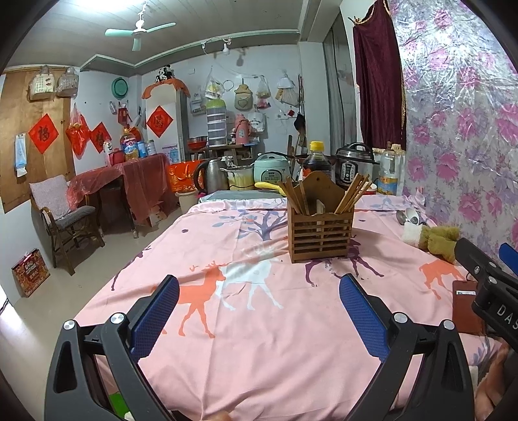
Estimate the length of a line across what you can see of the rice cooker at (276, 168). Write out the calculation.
Physical span ≈ 20.0 cm
Edges: (254, 168), (289, 168)
Apparent span = 289 − 254 = 35 px
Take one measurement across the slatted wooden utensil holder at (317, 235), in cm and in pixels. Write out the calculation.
Physical span ≈ 19.9 cm
Edges: (320, 172), (321, 257)
Apparent span = √((321 − 320)² + (257 − 172)²) = 85 px
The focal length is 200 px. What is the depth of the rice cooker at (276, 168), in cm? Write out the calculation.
Distance = focal length × physical span / apparent span = 200 × 20.0 / 35 = 114.3 cm
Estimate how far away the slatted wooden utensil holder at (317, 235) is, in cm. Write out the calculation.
Distance = focal length × physical span / apparent span = 200 × 19.9 / 85 = 46.8 cm
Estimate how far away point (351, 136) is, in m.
2.15
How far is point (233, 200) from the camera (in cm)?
80.1
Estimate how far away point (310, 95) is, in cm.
203.5
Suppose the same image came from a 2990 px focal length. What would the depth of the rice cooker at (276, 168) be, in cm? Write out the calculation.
Distance = focal length × physical span / apparent span = 2990 × 20.0 / 35 = 1708.6 cm
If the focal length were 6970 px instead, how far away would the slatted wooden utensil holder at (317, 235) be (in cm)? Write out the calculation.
Distance = focal length × physical span / apparent span = 6970 × 19.9 / 85 = 1631.8 cm
